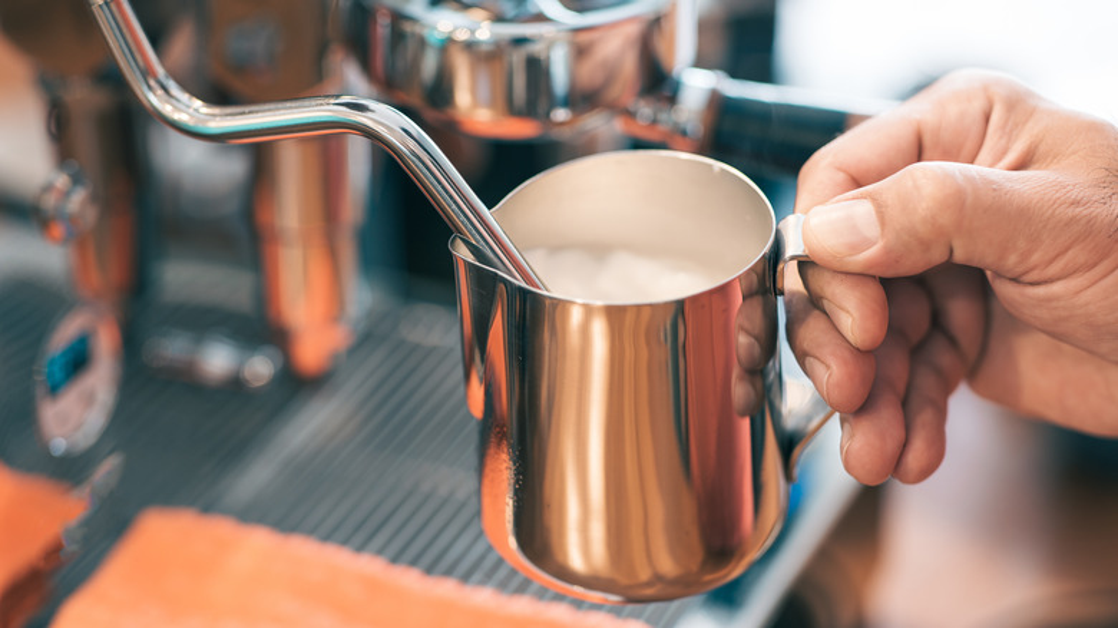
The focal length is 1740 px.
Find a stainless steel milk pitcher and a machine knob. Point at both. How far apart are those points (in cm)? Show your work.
Stainless steel milk pitcher: at (635, 383), depth ≈ 41.7 cm
Machine knob: at (66, 205), depth ≈ 58.6 cm
Gap in the image plane ≈ 19.1 cm
Depth gap = 58.6 - 41.7 = 16.9 cm
Total distance = sqrt(gap in the image plane^2 + depth gap^2) = sqrt(19.1^2 + 16.9^2) = 25.5 cm
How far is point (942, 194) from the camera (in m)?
0.455
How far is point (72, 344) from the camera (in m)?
0.609
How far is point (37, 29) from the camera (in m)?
0.566
